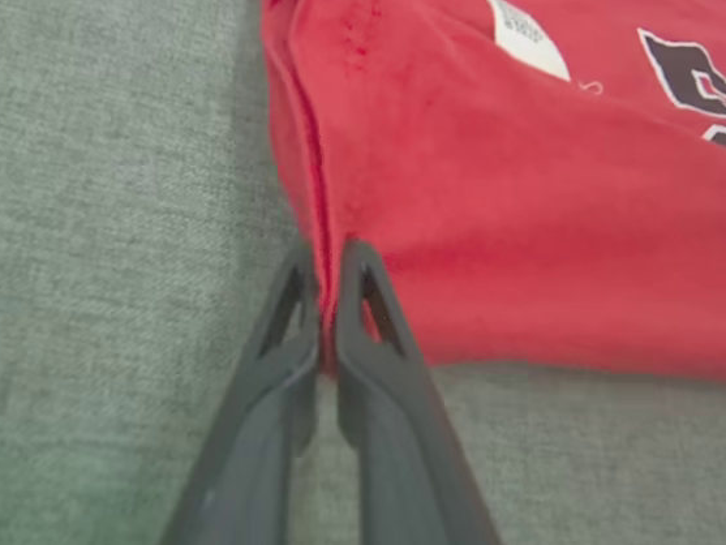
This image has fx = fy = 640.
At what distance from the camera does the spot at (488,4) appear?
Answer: About 19.3cm.
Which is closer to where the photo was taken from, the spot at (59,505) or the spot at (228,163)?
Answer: The spot at (59,505).
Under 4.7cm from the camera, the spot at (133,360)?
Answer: No.
